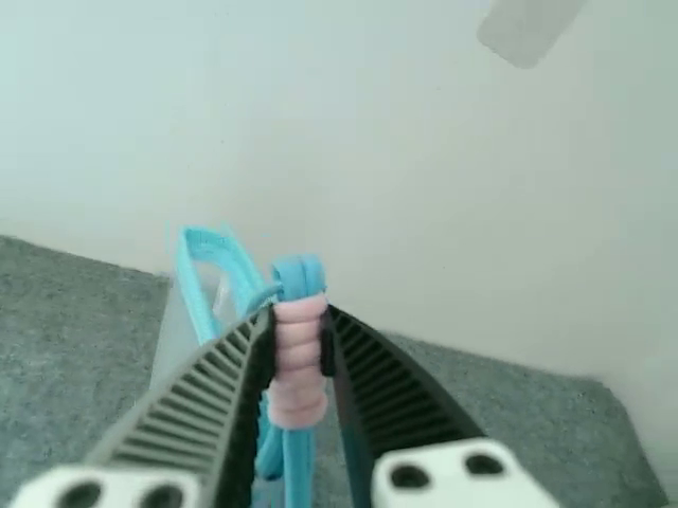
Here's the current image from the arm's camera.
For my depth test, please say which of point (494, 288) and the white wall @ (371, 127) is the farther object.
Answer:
Point (494, 288).
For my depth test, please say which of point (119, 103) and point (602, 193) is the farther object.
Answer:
Point (602, 193).
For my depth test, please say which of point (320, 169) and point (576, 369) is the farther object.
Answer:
Point (576, 369).
